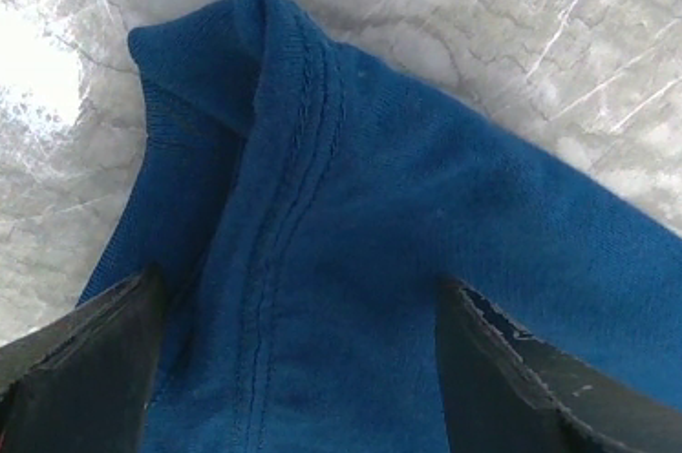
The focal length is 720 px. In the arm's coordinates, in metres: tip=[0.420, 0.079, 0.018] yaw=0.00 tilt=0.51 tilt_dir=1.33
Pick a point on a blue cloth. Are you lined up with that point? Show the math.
Blue cloth: pixel (317, 183)
Spot straight below the gripper: (295, 286)
Gap right in the picture ~ 0.004 m
Gap up in the picture ~ 0.024 m
Picture right, in the arm's axes = (cos(yaw), sin(yaw)) = (cos(0.00), sin(0.00)) = (1.000, 0.000)
Picture up, in the arm's axes = (-sin(yaw), cos(yaw)) = (0.000, 1.000)
Move = gap right * picture right + gap up * picture up = 0.004 * (1.000, 0.000) + 0.024 * (0.000, 1.000) = (0.004, 0.024) m
Target = tip + move = (0.420, 0.079) + (0.004, 0.024) = (0.424, 0.103) m
Length of the move = sqrt(0.004**2 + 0.024**2) = 0.024 m
Lined up (within 0.02 m)? 0.024 >= 0.02, so no
